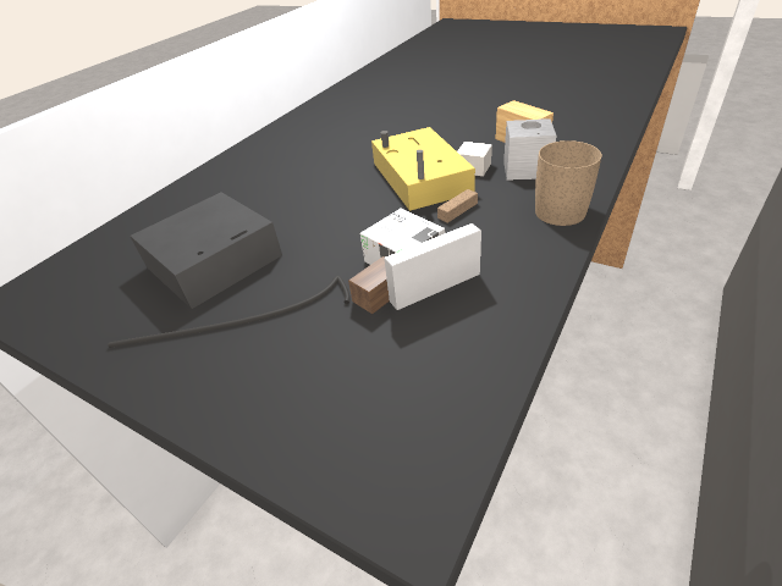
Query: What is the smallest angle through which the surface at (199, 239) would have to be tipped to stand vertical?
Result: 90°.
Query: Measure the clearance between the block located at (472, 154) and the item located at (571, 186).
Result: 10.4 centimeters.
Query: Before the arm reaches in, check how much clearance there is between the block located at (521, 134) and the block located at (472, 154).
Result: 2.0 centimeters.
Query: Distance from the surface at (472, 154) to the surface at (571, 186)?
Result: 18.5 centimeters.
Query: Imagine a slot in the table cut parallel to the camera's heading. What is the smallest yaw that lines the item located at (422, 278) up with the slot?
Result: 67°.
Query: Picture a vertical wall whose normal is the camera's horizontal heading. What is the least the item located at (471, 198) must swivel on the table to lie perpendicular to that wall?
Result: 51°.
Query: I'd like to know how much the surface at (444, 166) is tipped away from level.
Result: 1°.
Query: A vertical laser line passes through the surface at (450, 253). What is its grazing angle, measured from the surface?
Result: 0°.
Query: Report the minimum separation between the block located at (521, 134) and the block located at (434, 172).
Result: 5.8 centimeters.
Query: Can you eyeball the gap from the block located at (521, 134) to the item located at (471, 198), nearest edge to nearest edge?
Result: 7.8 centimeters.
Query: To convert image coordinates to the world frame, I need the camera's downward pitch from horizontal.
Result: 41°.
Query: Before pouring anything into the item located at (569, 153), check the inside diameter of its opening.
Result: 7.0 centimeters.
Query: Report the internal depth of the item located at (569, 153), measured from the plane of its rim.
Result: 8.0 centimeters.
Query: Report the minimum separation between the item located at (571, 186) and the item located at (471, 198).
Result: 7.6 centimeters.
